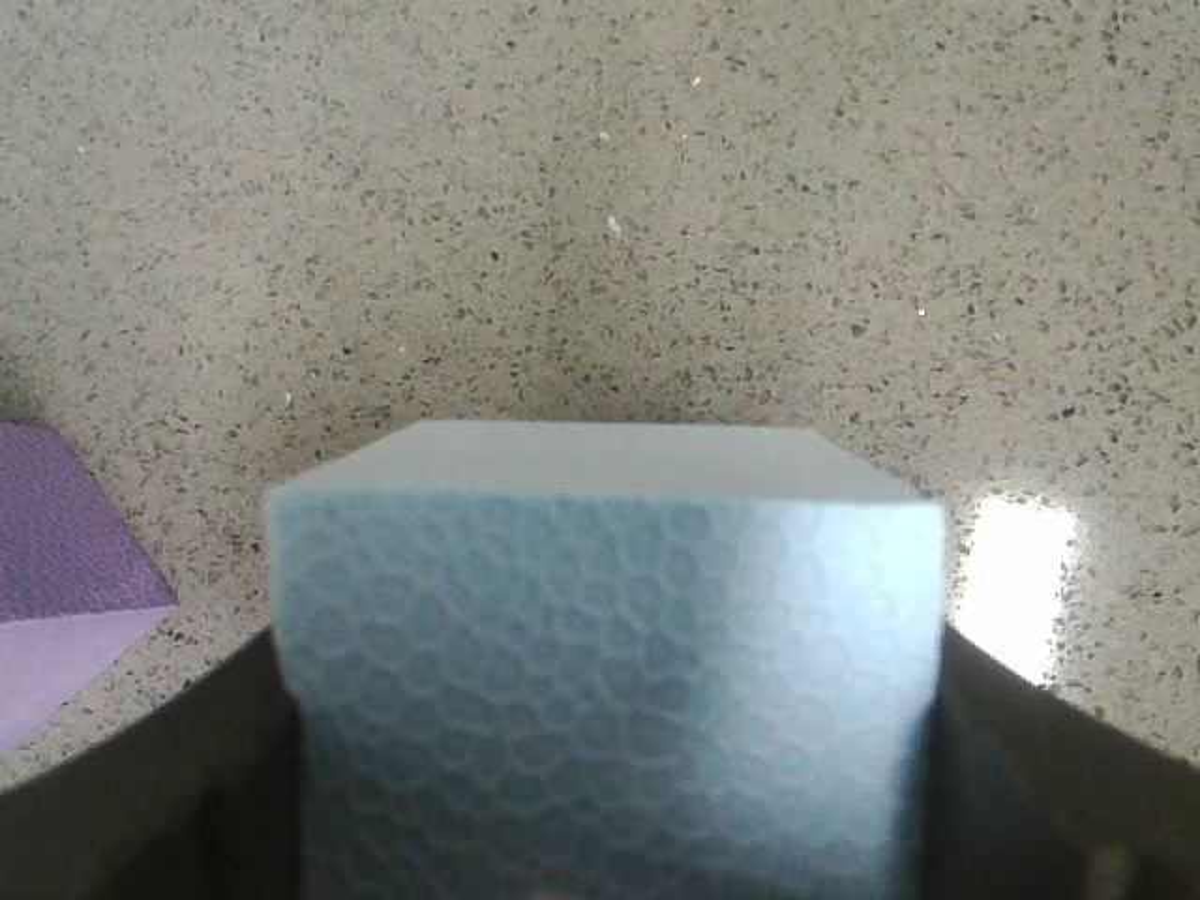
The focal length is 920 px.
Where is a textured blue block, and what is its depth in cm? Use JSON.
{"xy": [602, 660], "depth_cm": 8.2}
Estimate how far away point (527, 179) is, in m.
0.242
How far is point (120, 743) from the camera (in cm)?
7.5
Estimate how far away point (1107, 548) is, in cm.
20.7
